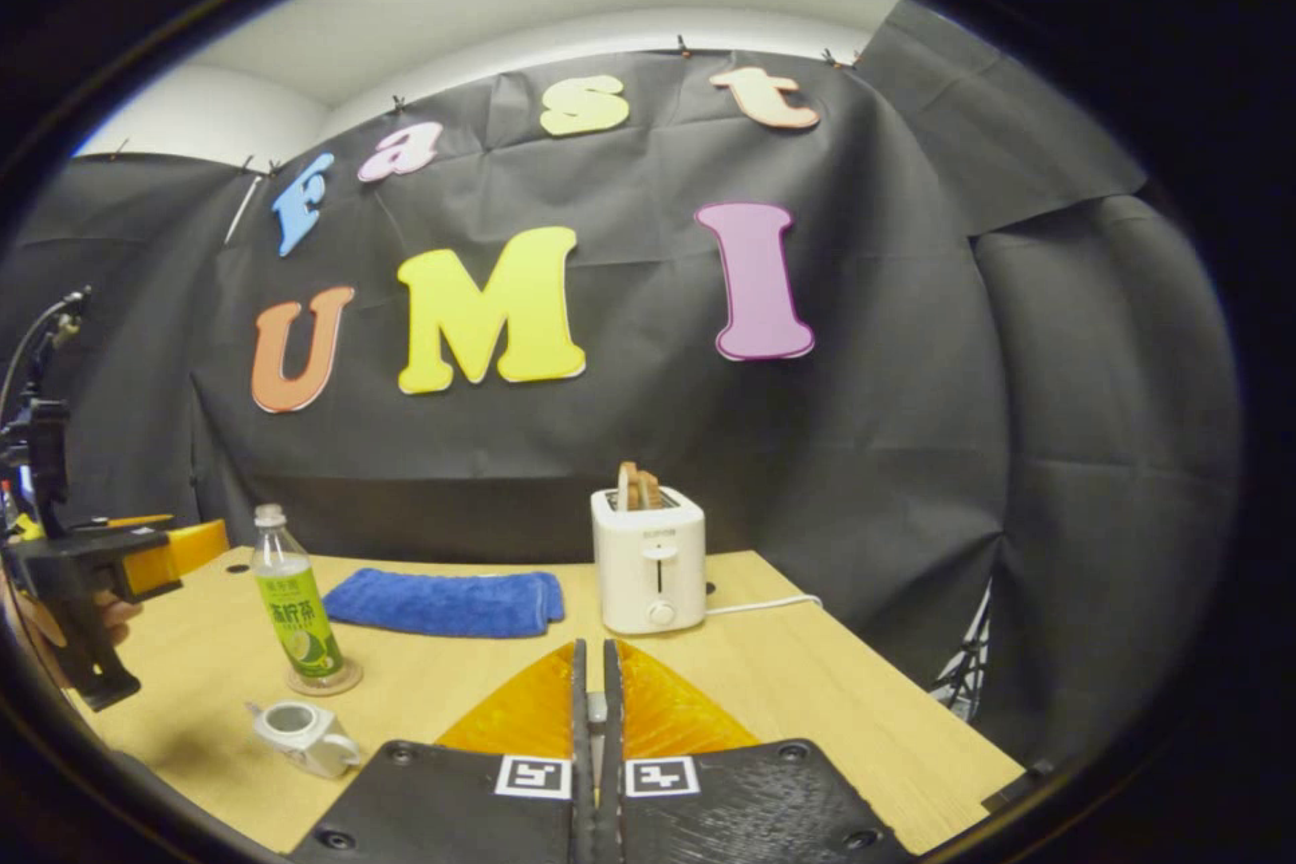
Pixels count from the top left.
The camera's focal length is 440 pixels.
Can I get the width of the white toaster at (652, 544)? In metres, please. 0.112
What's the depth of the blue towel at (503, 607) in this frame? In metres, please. 0.543
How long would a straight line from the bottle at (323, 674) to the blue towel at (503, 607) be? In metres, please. 0.258
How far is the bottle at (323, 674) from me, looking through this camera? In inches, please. 13.1
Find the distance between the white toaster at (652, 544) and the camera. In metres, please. 0.433
